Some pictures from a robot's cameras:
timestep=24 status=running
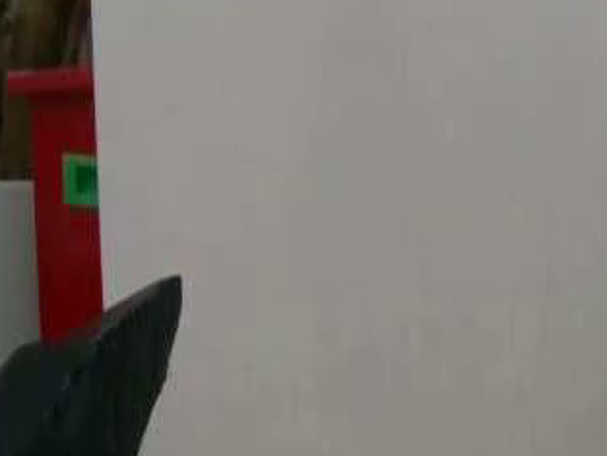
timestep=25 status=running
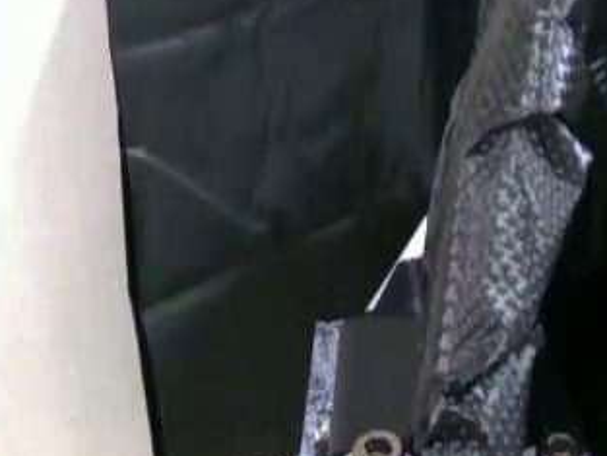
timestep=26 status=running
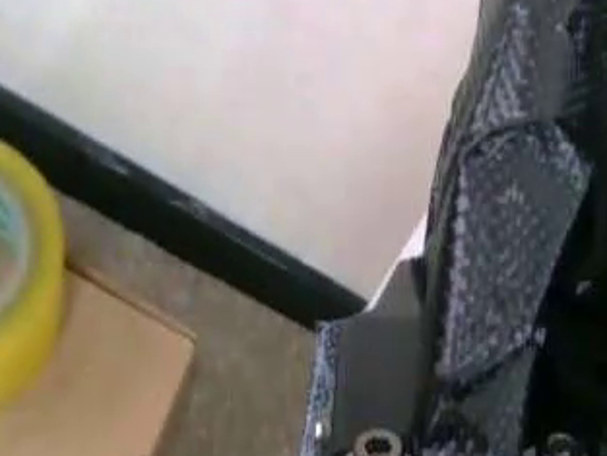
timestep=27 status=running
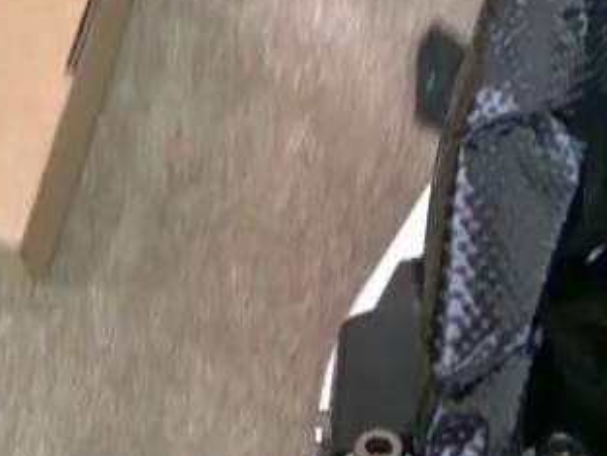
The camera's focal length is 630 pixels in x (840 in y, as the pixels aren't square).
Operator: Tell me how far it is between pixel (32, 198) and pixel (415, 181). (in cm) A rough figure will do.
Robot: around 22 cm
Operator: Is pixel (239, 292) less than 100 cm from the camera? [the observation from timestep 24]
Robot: yes
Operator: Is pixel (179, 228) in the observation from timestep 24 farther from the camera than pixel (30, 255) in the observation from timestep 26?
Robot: yes
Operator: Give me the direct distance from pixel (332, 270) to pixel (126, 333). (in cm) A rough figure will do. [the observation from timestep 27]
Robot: around 12 cm
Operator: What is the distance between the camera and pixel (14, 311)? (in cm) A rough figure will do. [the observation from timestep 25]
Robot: around 38 cm
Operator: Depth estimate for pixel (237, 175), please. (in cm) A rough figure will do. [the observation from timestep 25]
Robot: around 34 cm
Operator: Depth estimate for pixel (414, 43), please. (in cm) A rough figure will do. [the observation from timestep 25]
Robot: around 36 cm
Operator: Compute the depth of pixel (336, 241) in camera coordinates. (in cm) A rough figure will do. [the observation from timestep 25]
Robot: around 38 cm
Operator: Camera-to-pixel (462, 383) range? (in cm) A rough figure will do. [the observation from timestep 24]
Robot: around 44 cm
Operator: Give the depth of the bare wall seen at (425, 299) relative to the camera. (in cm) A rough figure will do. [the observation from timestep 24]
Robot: around 45 cm
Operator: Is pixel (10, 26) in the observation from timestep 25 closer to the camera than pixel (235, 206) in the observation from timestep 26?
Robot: yes
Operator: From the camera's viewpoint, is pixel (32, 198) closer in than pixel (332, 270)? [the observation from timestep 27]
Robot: yes
